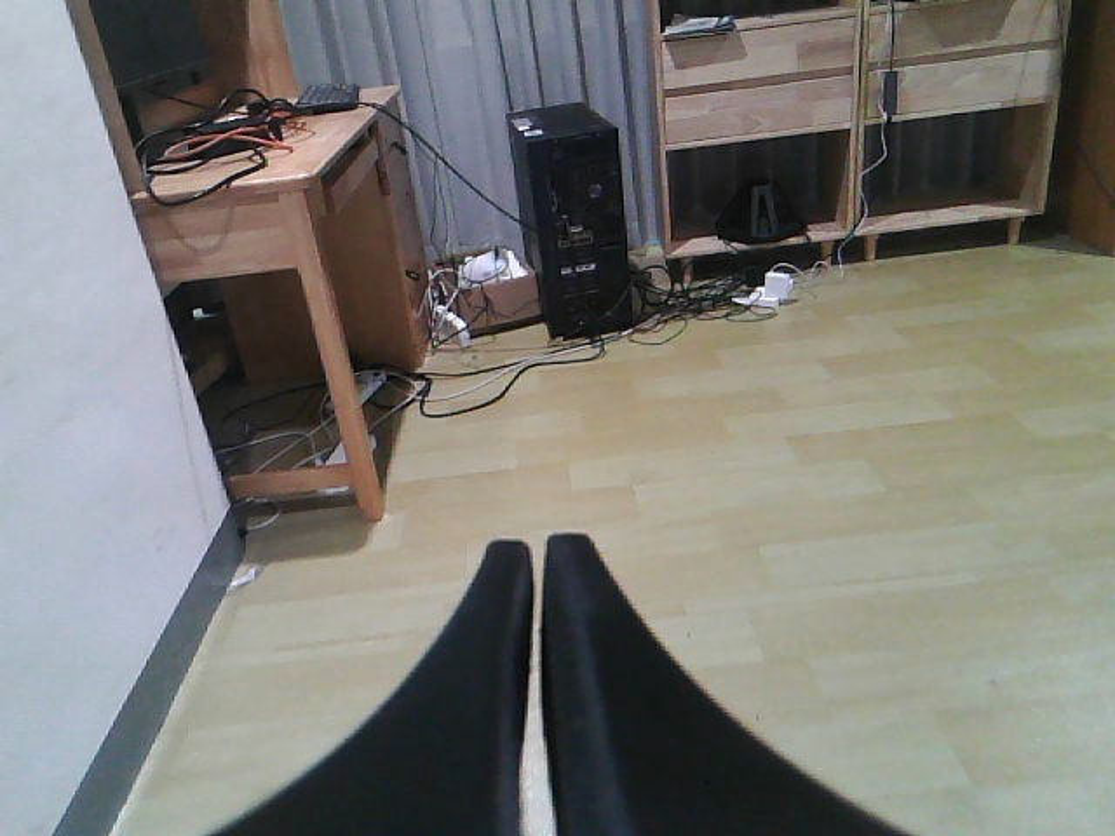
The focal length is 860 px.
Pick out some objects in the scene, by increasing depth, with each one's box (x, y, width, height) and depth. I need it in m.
- wooden desk: [132, 108, 258, 413]; 1.531 m
- black cable: [136, 87, 160, 120]; 1.635 m
- black monitor: [89, 0, 120, 139]; 1.722 m
- black keyboard: [294, 84, 65, 31]; 2.197 m
- black computer tower: [509, 103, 125, 235]; 2.309 m
- wooden shelf unit: [650, 0, 420, 260]; 2.555 m
- white power adapter: [744, 268, 50, 40]; 2.609 m
- white power adapter: [434, 305, 36, 43]; 2.610 m
- gray curtain: [282, 0, 378, 254]; 2.913 m

